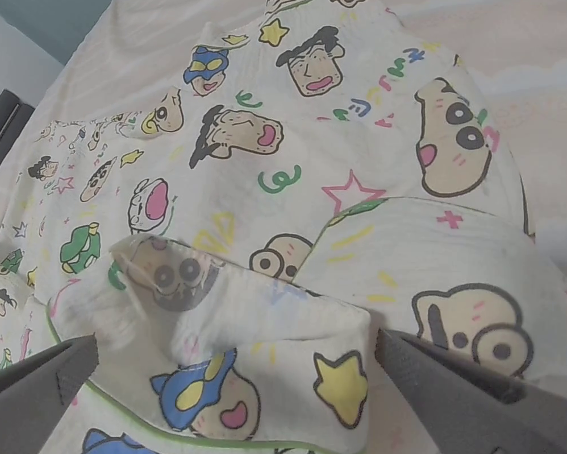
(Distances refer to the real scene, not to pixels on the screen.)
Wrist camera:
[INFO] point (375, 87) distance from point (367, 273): 9.0 centimeters.
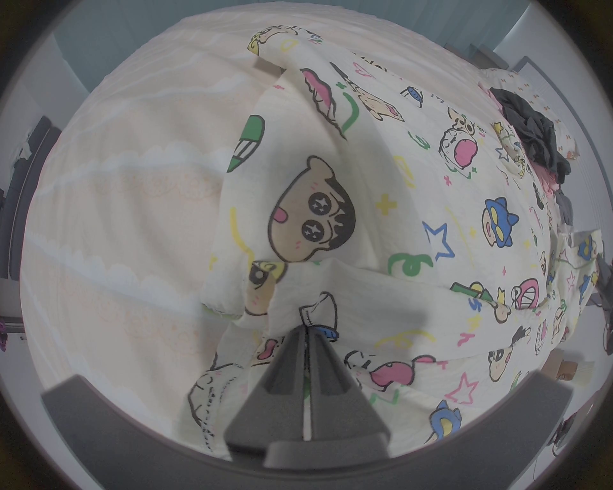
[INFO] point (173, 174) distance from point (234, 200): 5.3 centimeters.
